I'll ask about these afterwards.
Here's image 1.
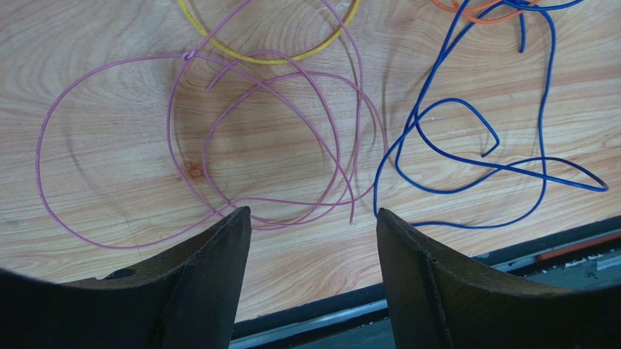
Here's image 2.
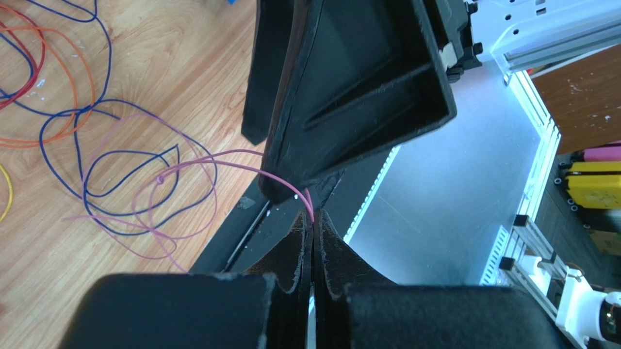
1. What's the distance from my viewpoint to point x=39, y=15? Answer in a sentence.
It's about 279mm away.
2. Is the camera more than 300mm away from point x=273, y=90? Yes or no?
No.
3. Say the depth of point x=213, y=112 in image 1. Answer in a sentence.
The camera is 152mm from point x=213, y=112 in image 1.
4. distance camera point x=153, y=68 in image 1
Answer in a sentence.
The depth is 139mm.
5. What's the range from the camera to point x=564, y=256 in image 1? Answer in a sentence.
That's 277mm.
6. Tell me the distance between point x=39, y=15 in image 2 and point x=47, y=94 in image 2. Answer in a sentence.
It's about 70mm.
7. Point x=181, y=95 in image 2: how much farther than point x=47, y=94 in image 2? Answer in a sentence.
It's 61mm deeper.
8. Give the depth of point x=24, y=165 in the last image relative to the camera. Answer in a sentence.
The camera is 271mm from point x=24, y=165 in the last image.
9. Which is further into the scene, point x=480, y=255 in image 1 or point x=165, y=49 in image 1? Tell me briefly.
Probably point x=480, y=255 in image 1.
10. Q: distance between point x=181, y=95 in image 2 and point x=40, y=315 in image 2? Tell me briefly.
241mm or so.
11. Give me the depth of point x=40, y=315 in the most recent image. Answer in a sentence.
It's about 275mm away.
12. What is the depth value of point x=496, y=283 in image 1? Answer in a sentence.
It's roughly 66mm from the lens.
